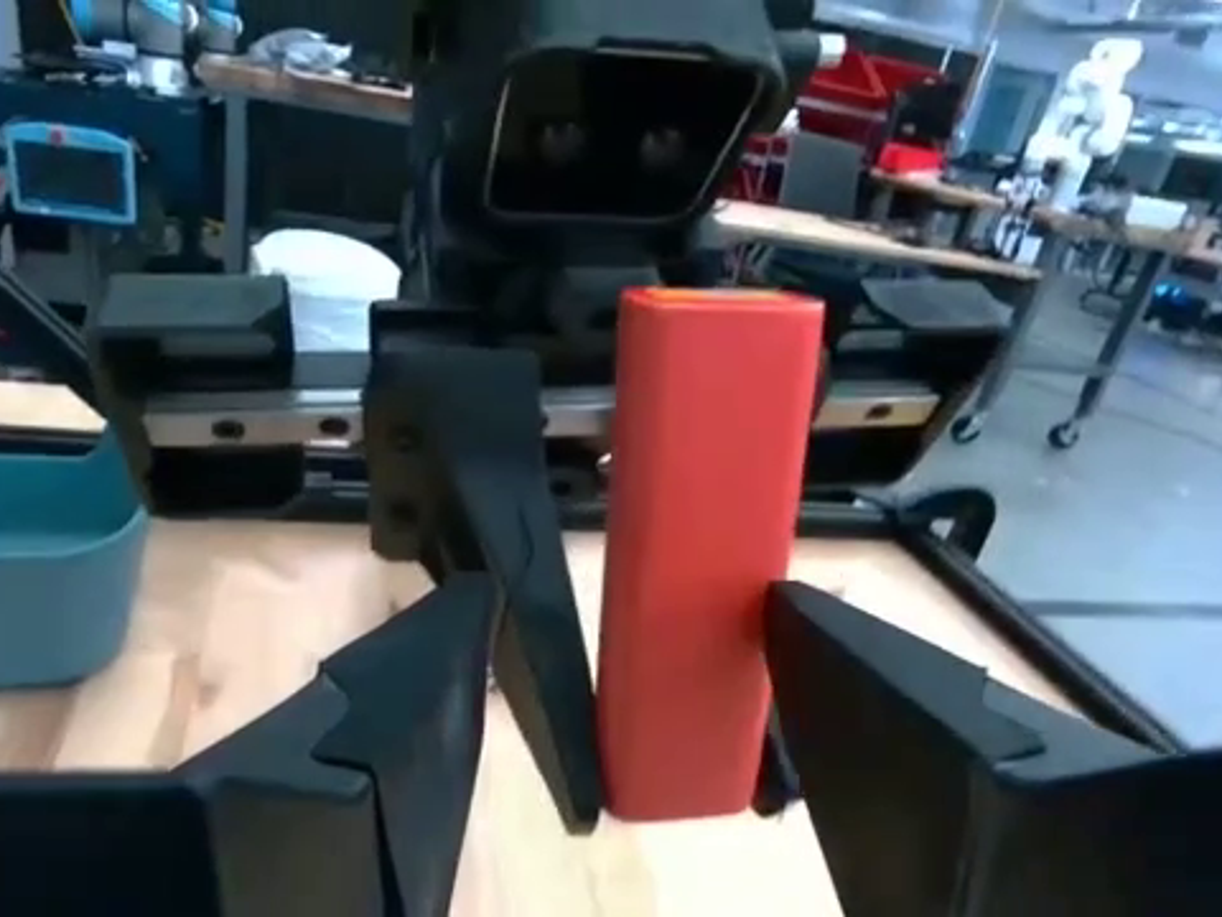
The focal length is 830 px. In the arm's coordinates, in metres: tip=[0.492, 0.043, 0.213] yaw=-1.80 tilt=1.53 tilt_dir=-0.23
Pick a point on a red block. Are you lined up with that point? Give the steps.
Red block: at (719, 345)
Where the gripper would land if lowered straight down: (616, 603)
Error right in the image ~ 0.007 m
Error up in the image ~ 0.005 m
Image right, in the arm's axes = (cos(yaw), sin(yaw)) = (cos(-1.80), sin(-1.80)) = (-0.227, -0.974)
Image up, in the arm's axes = (-sin(yaw), cos(yaw)) = (0.974, -0.227)
Move = error right * image right + error up * image up = 0.007 * (-0.227, -0.974) + 0.005 * (0.974, -0.227) = (0.003, -0.008) m
Goal = tip + move = (0.492, 0.043) + (0.003, -0.008) = (0.495, 0.035) m
Length of the move = sqrt(0.003**2 + (-0.008)**2) = 0.009 m
Lined up (within 0.02 m)? 0.009 < 0.02, so yes
